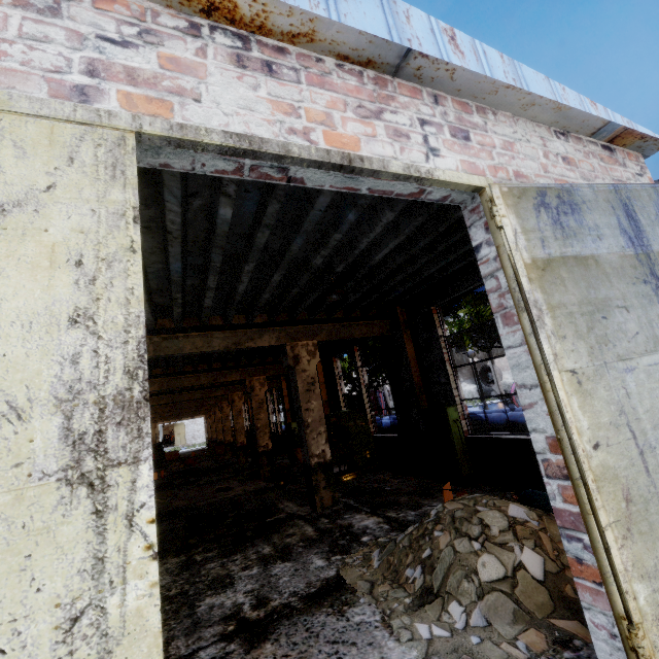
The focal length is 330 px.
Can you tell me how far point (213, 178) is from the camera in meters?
3.36

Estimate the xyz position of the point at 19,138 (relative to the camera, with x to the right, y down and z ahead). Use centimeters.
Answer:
(-148, -91, 157)

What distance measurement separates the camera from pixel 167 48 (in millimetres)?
2051

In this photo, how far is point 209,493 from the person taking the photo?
11.8 metres

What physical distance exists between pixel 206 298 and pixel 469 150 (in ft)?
15.4

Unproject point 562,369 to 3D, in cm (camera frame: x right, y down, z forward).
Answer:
(181, 31, 256)

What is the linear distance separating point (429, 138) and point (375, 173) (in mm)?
775

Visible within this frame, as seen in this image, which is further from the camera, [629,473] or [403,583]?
[403,583]

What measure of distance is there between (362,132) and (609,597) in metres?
3.79

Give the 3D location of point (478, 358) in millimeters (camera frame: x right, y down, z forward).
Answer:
(15014, 2961, 33250)

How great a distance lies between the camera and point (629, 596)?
7.22 feet

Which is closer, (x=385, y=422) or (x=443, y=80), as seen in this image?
(x=443, y=80)

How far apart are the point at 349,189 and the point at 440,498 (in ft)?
21.5

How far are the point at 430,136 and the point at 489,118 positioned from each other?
0.98m

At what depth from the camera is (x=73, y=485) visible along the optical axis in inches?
51.2

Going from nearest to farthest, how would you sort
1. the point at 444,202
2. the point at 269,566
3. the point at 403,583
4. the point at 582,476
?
1. the point at 582,476
2. the point at 444,202
3. the point at 403,583
4. the point at 269,566

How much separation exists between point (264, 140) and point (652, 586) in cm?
398

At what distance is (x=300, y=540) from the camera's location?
598 centimetres

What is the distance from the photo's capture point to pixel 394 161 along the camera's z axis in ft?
8.46

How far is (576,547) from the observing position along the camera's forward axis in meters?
2.48

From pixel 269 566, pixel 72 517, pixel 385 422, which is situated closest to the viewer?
pixel 72 517

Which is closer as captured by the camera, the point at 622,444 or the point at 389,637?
the point at 622,444

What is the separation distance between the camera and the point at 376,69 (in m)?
2.80
